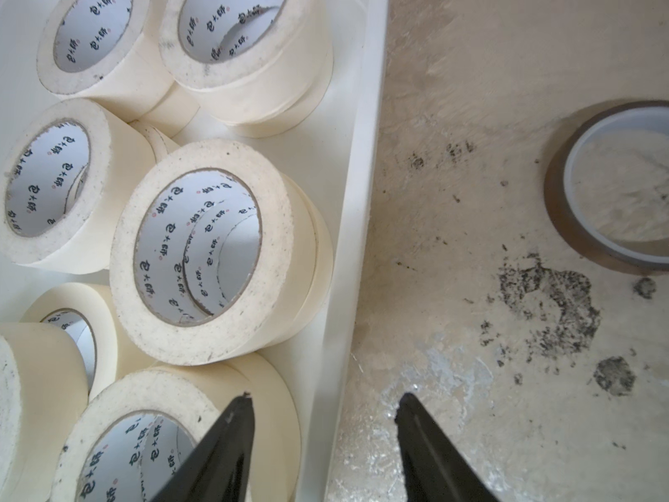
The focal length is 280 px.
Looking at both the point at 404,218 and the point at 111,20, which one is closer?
the point at 404,218

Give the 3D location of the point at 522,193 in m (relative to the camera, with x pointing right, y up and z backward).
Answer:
(0.121, 0.035, -0.189)

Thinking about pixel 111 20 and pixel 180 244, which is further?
pixel 111 20

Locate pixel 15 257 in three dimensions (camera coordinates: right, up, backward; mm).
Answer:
(-216, -4, -180)

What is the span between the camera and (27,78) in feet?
0.77

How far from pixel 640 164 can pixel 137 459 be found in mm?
345

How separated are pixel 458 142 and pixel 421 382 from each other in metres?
0.15

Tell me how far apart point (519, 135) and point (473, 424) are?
0.17 m

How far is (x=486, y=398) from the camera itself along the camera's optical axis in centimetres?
17.0

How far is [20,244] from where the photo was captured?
0.594ft

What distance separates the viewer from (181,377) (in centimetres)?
13.3

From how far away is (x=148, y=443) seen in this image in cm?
17.7

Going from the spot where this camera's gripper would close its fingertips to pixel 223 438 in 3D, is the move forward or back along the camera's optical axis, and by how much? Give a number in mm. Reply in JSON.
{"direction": "back", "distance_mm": 22}

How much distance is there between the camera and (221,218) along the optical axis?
0.20 m

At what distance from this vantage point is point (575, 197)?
7.11 inches

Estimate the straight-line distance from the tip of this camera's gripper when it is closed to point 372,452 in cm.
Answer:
10.9

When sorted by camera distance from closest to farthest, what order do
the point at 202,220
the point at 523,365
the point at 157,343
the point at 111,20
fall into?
1. the point at 157,343
2. the point at 523,365
3. the point at 202,220
4. the point at 111,20

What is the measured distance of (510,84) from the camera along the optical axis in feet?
0.67

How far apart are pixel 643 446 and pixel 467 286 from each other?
0.11m

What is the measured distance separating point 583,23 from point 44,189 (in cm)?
42.1

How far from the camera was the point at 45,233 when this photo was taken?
0.18 metres

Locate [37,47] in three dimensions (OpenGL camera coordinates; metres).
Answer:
(-0.248, 0.157, -0.222)

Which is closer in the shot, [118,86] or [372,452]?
[372,452]

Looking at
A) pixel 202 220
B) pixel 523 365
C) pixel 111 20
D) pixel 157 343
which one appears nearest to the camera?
pixel 157 343

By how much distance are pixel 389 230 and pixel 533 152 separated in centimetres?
10.4

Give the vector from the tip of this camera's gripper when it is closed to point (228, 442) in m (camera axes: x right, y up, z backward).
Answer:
(-0.024, 0.004, 0.022)

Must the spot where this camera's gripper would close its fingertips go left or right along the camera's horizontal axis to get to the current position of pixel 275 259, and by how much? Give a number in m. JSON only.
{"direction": "left", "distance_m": 0.025}
